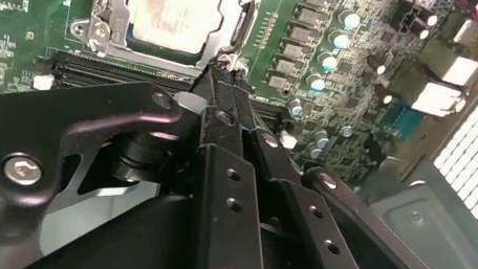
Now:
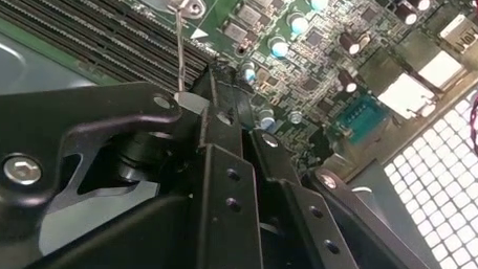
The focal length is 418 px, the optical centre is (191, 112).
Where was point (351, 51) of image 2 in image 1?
[379, 72]
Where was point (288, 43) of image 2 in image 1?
[324, 76]
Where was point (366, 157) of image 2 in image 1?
[416, 153]
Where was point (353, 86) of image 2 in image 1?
[389, 97]
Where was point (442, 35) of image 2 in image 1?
[456, 40]
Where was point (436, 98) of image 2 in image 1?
[464, 95]
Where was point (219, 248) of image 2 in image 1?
on the gripper
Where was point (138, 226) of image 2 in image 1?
on the gripper
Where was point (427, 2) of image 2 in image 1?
[434, 18]
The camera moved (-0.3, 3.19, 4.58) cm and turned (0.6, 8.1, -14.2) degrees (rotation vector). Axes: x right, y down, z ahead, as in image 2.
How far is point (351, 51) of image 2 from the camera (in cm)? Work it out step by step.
In image 1: (379, 72)
Lens distortion: small
Corrected for the turn = (379, 72) rotated by (-0.6, -8.1, 14.2) degrees = (315, 116)
Shift in y = 116 - 51 = 65 px
Pixels from centre = 116 - 112 = 4 px
Depth = (focal length · move down - pixels from centre · move ahead) / shift = (418 · 3.19 - 4 · 4.58) / 65 = (1333.42 - 18.32) / 65 = 1315.1 / 65 = 20.2 cm
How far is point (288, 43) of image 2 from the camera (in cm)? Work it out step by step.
In image 1: (324, 76)
Lens distortion: small
Corrected for the turn = (324, 76) rotated by (-0.6, -8.1, 14.2) degrees = (266, 107)
Shift in y = 107 - 43 = 64 px
Pixels from centre = 107 - 112 = -5 px
Depth = (focal length · move down - pixels from centre · move ahead) / shift = (418 · 3.19 - (-5) · 4.58) / 64 = (1333.42 - (-22.9)) / 64 = 1356.32 / 64 = 21.2 cm
